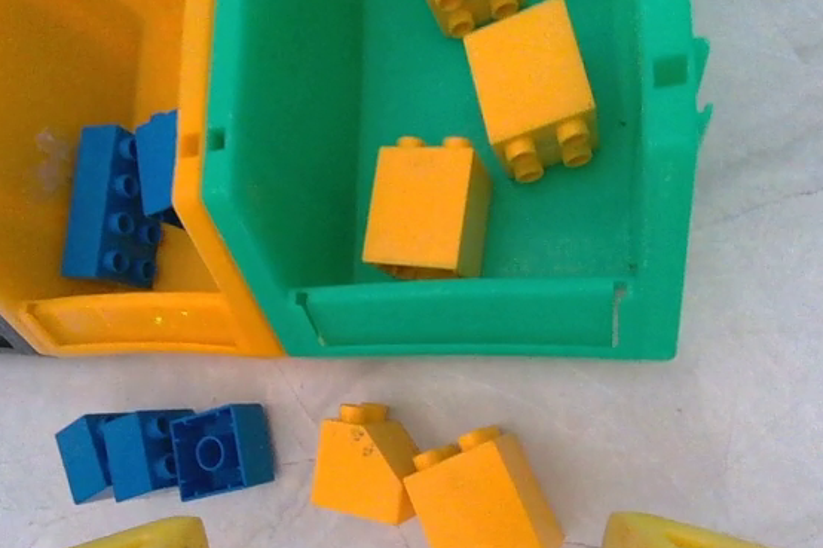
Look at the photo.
An instruction says 'move ___ from the yellow brick near column 528, row 70 to reach the blue brick near column 220, row 443' in the camera's view. Which word would make it wrong, right or left?
Options: left | right
right
In the camera's view, which way would the yellow brick near column 528, row 70 need to slide to line up with the blue brick near column 220, row 443: right or left?
Options: right | left
left
Which way should the camera turn, right or left, for the yellow-orange bin near column 55, row 49 to leave the frame before whatever is at the centre of the current view does?
Options: right | left
right
For someone facing the lens head-on, which arm, left or right, would have to reach across their body to touch the yellow-orange bin near column 55, row 49?
Options: right | left
left
